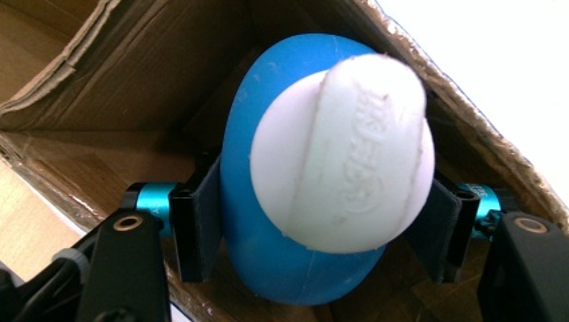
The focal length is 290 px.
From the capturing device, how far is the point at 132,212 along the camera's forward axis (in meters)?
0.070

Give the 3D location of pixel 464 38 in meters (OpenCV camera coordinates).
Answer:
(0.147, -0.100, 0.235)

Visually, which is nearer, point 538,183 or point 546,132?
point 538,183

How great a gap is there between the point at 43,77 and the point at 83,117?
30 mm

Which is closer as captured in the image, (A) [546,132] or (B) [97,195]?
(B) [97,195]

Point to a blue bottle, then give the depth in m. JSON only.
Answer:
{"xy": [269, 255], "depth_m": 0.083}

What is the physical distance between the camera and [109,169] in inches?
3.92

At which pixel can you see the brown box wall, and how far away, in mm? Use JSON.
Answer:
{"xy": [134, 81], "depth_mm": 110}

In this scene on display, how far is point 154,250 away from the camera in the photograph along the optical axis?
0.060 m

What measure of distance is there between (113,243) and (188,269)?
0.022 metres

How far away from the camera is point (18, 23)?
14.4 cm

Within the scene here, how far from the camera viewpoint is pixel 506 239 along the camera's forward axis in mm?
63

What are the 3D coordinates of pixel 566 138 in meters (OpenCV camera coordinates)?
(0.235, -0.019, 0.241)

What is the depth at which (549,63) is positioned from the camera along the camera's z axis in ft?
0.775

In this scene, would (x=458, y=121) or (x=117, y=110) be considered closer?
(x=458, y=121)

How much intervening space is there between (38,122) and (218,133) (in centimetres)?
15.3

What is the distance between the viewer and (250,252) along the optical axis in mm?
86

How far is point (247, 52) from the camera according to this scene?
0.218 m

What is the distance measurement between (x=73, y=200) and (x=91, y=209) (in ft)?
0.035

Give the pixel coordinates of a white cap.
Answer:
(342, 154)
